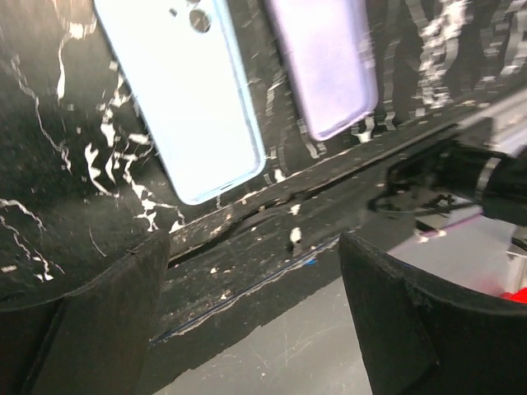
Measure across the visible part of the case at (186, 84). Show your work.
Real size ≈ 8.1 cm
Endpoints: (138, 105), (241, 61)
Size in pixels = √((241 − 138)² + (105 − 61)²) = 112 px
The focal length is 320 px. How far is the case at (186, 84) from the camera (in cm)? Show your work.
Distance from the camera = focal length × real size ÷ size in pixels = 320 × 8.1 ÷ 112 = 23.1 cm
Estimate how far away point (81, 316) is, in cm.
7.7
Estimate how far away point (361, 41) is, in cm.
28.5
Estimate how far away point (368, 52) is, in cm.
29.3
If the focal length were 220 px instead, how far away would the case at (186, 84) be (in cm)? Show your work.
Distance from the camera = focal length × real size ÷ size in pixels = 220 × 8.1 ÷ 112 = 15.9 cm
